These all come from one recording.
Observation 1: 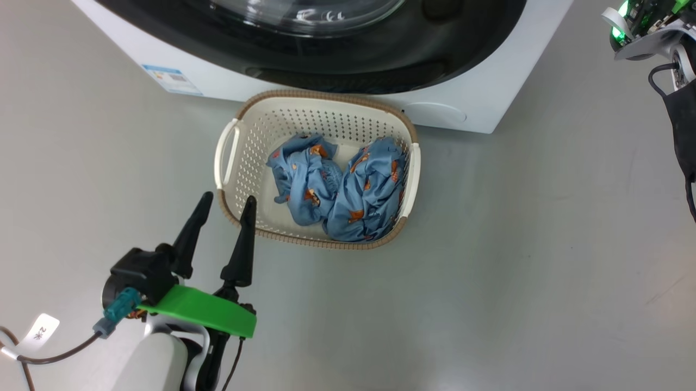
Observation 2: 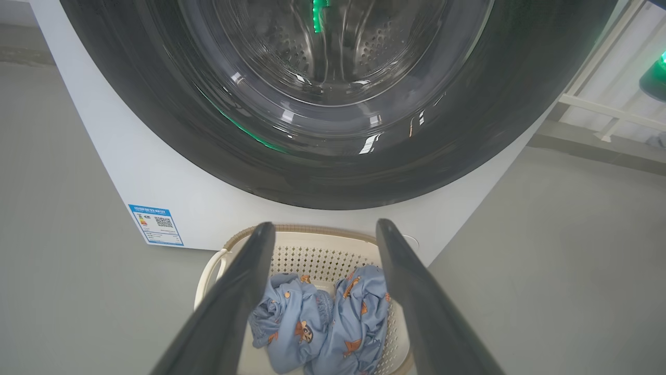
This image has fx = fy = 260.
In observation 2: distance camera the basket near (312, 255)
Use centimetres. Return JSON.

{"value_cm": 47.7}

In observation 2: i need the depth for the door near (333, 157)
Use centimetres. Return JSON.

{"value_cm": 31.8}

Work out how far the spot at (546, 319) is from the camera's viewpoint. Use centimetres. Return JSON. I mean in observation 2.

{"value_cm": 53.0}

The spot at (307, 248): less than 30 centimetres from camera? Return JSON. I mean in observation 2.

{"value": false}

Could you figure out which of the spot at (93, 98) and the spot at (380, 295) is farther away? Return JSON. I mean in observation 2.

{"value": "spot at (380, 295)"}

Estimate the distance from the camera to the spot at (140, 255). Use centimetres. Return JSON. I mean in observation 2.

{"value_cm": 48.3}

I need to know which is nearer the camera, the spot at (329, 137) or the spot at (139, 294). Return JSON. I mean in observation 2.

{"value": "spot at (329, 137)"}

